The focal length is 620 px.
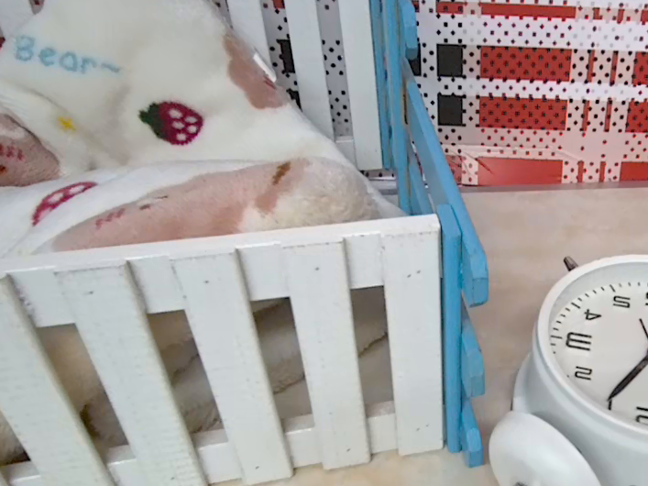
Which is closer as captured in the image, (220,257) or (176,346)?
(220,257)

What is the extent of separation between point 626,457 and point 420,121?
16.1 centimetres

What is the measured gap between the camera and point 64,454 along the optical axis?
0.244 meters

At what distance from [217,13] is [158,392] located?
24.4 centimetres

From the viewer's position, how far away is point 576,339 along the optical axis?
235mm

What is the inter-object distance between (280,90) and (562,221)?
0.647 ft

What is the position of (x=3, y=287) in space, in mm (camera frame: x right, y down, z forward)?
(-87, 14, 211)

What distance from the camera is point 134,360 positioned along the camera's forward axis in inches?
8.85

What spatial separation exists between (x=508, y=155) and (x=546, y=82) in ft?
0.194

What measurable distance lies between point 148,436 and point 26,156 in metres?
0.223

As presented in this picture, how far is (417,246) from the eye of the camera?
0.208 m

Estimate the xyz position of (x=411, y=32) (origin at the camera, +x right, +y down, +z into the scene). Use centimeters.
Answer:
(4.4, -9.1, 30.2)

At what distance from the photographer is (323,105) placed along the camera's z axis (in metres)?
0.458

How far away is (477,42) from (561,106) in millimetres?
78

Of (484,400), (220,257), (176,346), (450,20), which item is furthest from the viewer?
(450,20)

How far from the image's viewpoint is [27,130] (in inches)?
16.47

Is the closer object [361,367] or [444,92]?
[361,367]

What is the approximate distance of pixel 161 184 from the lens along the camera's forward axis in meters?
0.266

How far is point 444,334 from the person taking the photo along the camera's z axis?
227 millimetres

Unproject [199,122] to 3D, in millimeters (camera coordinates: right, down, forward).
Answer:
(-66, -64, 414)

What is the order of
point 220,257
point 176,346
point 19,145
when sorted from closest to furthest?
point 220,257, point 176,346, point 19,145

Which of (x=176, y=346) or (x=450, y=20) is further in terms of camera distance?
(x=450, y=20)

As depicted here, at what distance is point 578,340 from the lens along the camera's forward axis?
235 millimetres
